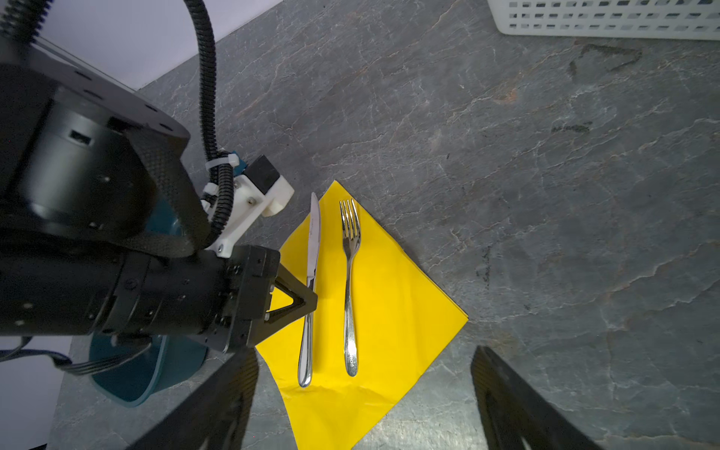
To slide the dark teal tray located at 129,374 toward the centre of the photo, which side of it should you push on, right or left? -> left
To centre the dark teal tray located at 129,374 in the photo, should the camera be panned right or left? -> left
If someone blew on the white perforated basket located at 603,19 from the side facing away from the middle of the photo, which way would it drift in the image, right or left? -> left
